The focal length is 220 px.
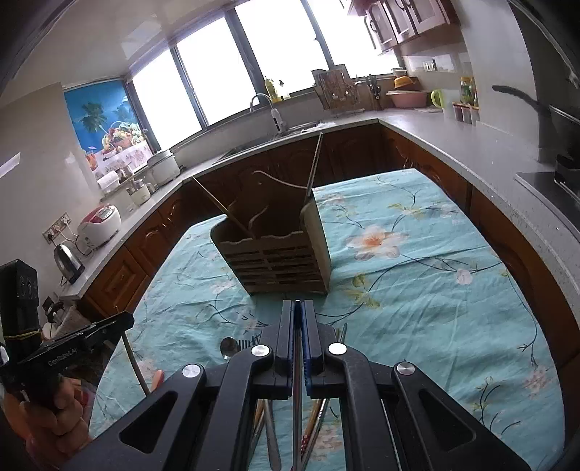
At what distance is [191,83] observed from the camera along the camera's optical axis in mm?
1553

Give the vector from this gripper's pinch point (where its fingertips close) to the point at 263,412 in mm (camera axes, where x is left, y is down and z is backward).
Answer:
(38, 157, -83)

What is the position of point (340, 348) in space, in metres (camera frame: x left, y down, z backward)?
(-0.018, 0.039, -0.079)

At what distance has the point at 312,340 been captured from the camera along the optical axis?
0.087 metres

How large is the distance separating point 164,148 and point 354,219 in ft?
7.948

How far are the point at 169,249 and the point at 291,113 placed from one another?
54.87 inches

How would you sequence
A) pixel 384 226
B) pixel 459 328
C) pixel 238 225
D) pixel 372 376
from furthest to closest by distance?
pixel 384 226 → pixel 238 225 → pixel 459 328 → pixel 372 376

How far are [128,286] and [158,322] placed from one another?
2.616 feet

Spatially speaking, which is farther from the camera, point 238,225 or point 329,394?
point 238,225

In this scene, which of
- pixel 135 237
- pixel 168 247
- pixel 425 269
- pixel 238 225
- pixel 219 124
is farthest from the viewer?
pixel 219 124

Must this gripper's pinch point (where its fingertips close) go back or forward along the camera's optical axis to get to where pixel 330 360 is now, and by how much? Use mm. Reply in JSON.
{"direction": "back", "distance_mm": 54}

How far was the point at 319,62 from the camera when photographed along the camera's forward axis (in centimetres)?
141.6

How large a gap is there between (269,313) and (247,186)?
0.196 metres

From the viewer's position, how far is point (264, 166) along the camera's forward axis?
136.3 centimetres

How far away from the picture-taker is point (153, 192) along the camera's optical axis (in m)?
1.606

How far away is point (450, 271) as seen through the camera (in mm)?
274

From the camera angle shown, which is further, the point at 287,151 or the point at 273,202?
the point at 287,151

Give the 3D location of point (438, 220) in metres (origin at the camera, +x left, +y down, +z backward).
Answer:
(-0.276, -0.055, -0.364)

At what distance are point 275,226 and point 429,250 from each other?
0.823ft

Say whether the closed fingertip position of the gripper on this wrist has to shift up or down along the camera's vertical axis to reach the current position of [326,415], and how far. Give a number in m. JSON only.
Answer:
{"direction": "down", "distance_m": 0.145}

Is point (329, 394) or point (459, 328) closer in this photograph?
point (329, 394)

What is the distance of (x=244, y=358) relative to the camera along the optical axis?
0.073m

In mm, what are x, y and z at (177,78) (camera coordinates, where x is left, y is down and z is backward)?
(1156, -1685, -1494)

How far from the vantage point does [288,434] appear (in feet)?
0.602

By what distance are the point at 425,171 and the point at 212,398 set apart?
2.862 feet

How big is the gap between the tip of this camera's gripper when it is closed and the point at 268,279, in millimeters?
216

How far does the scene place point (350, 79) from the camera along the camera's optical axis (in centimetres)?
124.4
